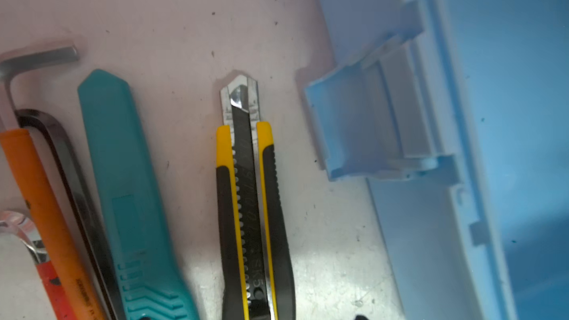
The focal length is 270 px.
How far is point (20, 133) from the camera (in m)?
0.120
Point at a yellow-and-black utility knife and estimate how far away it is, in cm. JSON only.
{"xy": [258, 295], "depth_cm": 13.7}
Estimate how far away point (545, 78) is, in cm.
15.1
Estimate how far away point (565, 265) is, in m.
0.161
